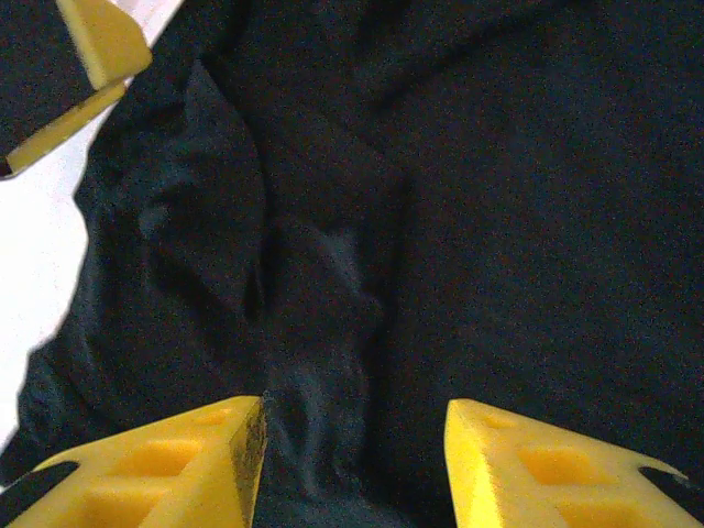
Distance to pixel (65, 97) exceeds distance to pixel (601, 453) by how much?
~5.7 cm
40 cm — is pixel (173, 90) closer than that to the camera? Answer yes or no.
yes
Camera-wise, pixel (475, 354) or pixel (145, 178), which is closer?
pixel (475, 354)
Would you say pixel (53, 385) is behind pixel (549, 163), depth-wise, from the camera's view? Answer yes or no.
yes
